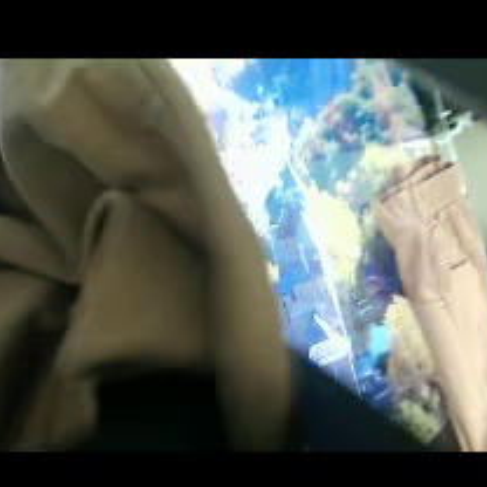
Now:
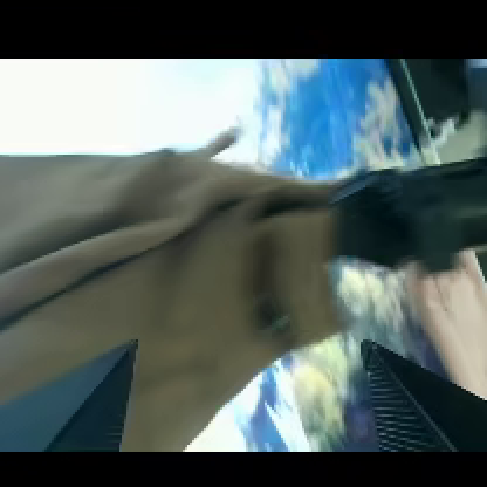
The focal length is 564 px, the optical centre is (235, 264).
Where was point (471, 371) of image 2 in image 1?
[466, 376]
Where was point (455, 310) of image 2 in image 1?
[453, 301]
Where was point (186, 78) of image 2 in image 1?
out of view
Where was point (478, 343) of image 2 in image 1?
[478, 343]
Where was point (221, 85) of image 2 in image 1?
out of view
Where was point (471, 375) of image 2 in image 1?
[466, 381]
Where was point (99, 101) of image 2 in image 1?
out of view
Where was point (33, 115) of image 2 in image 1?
out of view
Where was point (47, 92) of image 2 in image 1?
out of view
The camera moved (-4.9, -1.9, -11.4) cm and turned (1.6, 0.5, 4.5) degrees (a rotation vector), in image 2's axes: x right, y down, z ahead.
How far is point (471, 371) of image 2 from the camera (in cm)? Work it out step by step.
In image 1: (466, 376)
Lens distortion: small
Without the rotation = (466, 376) rotated by (-1.6, -0.5, -4.5) degrees = (470, 374)
Disparity in y = 374 - 371 = 3 px, too small to triangulate
Estimated depth ~ 65.8 cm
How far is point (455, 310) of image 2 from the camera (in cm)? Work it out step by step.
In image 1: (453, 301)
Lens distortion: small
Without the rotation = (453, 301) rotated by (-1.6, -0.5, -4.5) degrees = (451, 300)
Disparity in y = 300 - 310 = -10 px
Pixels from centre = 300 - 264 = 36 px
Depth = (focal length * move down - pixels from centre * move ahead) / disparity = (564 * (-1.9) - 36 * (-11.4)) / (-10) = (-1071.6 - (-410.4)) / (-10) = -661.2 / (-10) = 66.1 cm
